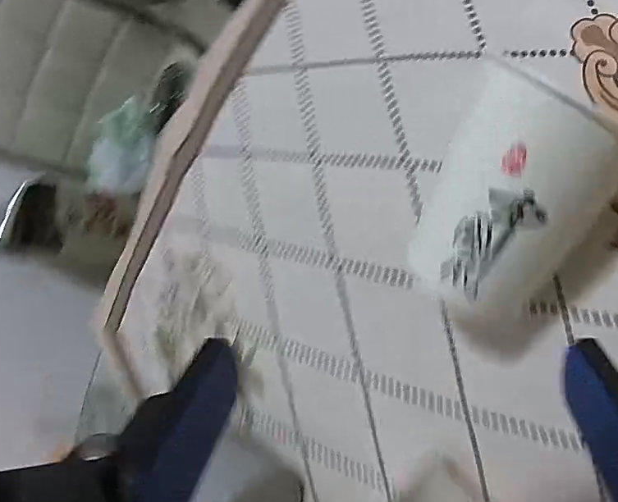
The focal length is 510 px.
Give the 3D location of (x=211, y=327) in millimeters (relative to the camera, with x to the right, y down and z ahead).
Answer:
(-80, 62, 402)

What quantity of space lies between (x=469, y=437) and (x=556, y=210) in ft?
0.462

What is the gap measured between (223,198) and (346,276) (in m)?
0.134

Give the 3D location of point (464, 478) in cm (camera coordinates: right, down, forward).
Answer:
(8.2, 13.1, 25.6)

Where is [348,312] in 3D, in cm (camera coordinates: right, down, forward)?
(2.4, 3.8, 31.1)

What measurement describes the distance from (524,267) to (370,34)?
18.8 cm

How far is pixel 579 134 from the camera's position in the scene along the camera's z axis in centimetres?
16.7

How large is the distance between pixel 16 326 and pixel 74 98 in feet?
1.792

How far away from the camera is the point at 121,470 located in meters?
0.077

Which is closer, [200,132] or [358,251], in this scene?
[358,251]

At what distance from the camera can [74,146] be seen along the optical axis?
1.104 meters

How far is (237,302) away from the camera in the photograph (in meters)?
0.381

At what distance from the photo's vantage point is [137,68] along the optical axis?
104.8 centimetres

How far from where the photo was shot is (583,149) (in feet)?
0.554

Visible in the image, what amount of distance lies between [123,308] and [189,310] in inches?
5.10

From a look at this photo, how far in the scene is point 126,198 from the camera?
0.933 m

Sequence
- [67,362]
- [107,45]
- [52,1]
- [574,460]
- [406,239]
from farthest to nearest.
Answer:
[107,45] > [52,1] > [67,362] > [406,239] > [574,460]

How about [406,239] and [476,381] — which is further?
[406,239]

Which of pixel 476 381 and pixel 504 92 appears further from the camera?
pixel 476 381

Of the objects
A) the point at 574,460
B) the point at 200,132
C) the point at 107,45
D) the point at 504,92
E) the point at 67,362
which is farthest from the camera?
the point at 107,45

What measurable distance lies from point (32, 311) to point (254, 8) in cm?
68.2

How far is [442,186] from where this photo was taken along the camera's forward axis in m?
0.207

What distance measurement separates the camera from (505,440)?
242 millimetres
